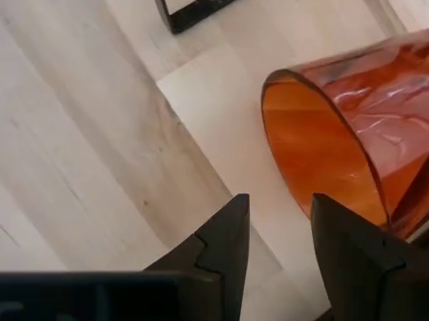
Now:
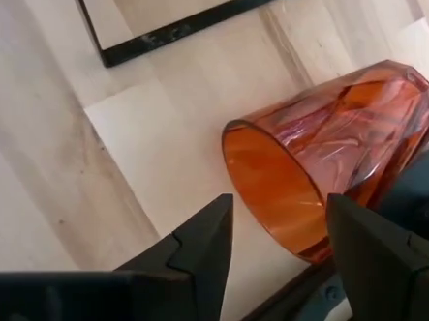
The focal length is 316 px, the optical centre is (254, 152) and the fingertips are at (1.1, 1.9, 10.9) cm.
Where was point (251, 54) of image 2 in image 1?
[329, 1]
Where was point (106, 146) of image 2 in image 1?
[181, 120]
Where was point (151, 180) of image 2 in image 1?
[230, 152]
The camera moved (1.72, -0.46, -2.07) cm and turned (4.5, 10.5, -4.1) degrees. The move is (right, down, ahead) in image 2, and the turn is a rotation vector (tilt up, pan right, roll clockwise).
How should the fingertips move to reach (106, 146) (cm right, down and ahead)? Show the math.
Same point in image 1: (181, 120)
Lens distortion: small, but the point shifts too little to triangulate reliably
Depth ≈ 18.5 cm
Right of the camera = (x - centre x) * depth / focal length = (106 - 254) * 18.5 / 316 = -8.7 cm
Down from the camera = (y - centre y) * depth / focal length = (146 - 152) * 18.5 / 316 = -0.4 cm
Offset = (right, down, depth) - fingertips = (-8.7, -0.4, 18.5) - (1.1, 1.9, 10.9) = (-9.8, -2.3, 7.6) cm
Between the fingers? no
